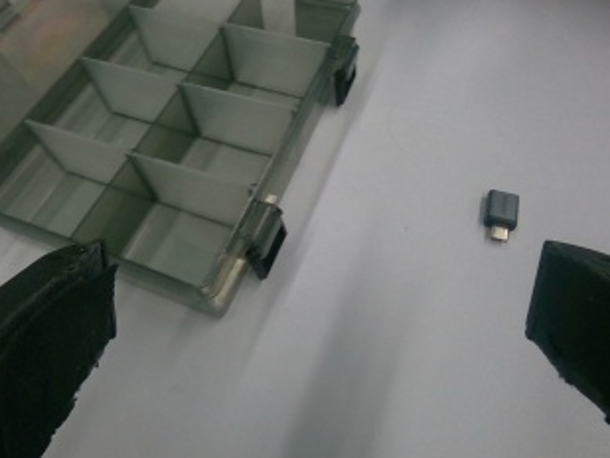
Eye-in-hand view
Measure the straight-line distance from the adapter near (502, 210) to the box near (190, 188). Around 15.3 centimeters.
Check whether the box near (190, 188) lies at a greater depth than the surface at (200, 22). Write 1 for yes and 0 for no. 0
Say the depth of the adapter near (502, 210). The camera is 21.6 centimeters from the adapter near (502, 210).
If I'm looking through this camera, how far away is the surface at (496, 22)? 29.6 centimeters, roughly.
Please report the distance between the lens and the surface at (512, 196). Its depth is about 22.1 centimeters.
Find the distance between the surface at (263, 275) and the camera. I'd say 19.8 centimeters.
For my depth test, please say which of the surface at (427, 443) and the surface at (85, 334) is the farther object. That would be the surface at (427, 443).
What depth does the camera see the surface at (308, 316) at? 20.0 centimeters.
